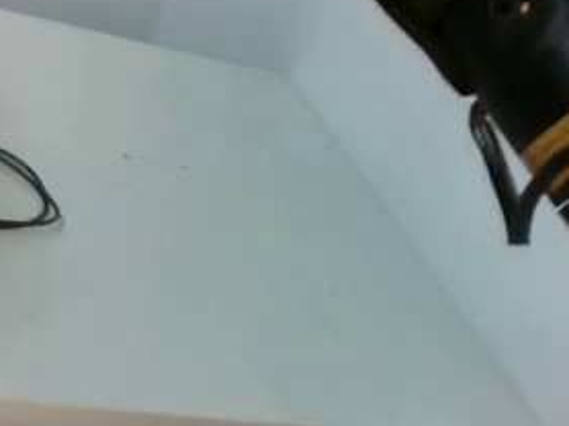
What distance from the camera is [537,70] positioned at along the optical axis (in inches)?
14.13

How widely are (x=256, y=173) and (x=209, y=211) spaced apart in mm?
98

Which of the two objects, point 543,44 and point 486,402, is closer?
point 543,44

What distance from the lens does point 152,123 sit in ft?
3.29

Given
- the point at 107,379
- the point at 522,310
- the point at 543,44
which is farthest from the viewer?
the point at 522,310

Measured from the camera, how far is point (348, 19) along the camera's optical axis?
113.5 cm

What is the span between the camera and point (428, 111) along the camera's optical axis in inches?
40.22

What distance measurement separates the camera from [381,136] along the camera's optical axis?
1072mm

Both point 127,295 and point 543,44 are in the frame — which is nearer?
point 543,44

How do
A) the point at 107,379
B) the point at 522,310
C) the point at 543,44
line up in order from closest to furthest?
the point at 543,44
the point at 107,379
the point at 522,310

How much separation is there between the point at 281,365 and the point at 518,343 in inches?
8.50

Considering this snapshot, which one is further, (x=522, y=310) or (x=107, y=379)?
(x=522, y=310)

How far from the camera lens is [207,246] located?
857 mm

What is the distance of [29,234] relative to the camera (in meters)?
0.79

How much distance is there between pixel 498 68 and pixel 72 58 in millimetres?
740

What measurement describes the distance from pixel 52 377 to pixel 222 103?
0.47 metres

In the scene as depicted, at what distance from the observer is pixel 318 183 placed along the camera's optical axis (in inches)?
40.20

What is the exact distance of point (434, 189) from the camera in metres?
1.00

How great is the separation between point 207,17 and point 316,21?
4.16 inches

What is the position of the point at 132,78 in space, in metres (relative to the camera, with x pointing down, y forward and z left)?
(-0.114, 1.069, 0.130)

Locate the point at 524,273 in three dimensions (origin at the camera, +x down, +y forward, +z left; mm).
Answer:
(44, 897, -172)

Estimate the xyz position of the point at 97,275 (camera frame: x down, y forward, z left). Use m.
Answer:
(0.039, 0.770, 0.117)

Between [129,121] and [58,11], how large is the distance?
0.22 metres
